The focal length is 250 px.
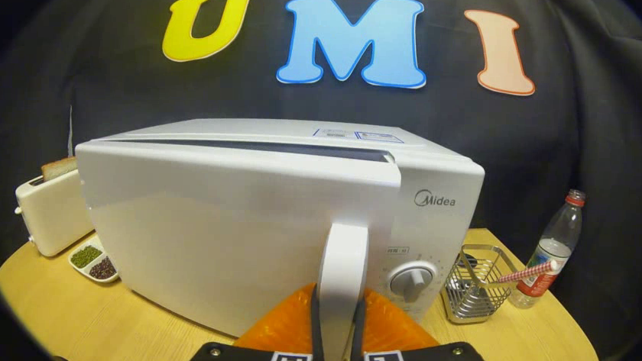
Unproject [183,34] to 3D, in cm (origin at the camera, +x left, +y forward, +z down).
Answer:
(40.4, 51.5, -48.2)

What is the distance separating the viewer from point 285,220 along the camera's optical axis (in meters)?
0.133

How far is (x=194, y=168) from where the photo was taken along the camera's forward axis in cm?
13.3

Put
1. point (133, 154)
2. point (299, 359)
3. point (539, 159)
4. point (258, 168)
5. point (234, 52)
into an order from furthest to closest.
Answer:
point (234, 52) → point (539, 159) → point (133, 154) → point (258, 168) → point (299, 359)

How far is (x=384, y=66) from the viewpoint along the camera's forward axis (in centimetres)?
49.8

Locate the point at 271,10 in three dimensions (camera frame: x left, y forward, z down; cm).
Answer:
(13.8, 49.5, -50.9)

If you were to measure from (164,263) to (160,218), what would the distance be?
0.182 ft

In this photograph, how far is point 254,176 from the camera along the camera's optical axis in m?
0.126

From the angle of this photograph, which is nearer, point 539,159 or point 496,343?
point 496,343

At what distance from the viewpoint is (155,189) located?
5.81 inches

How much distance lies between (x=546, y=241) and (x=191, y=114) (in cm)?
79.0

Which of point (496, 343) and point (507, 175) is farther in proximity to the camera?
point (507, 175)

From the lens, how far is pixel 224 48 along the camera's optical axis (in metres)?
0.531

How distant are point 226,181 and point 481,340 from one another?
325mm

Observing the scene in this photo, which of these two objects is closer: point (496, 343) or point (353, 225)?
point (353, 225)

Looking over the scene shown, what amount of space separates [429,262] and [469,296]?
14.1 cm

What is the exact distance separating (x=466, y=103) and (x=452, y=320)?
497mm

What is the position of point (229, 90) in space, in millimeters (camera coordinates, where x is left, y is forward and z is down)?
(231, 562, -259)

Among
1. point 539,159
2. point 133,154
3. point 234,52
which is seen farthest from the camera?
point 234,52

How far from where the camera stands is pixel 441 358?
0.058 metres

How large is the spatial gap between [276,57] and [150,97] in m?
0.389

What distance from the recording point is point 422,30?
0.454 metres

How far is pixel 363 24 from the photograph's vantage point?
1.566ft
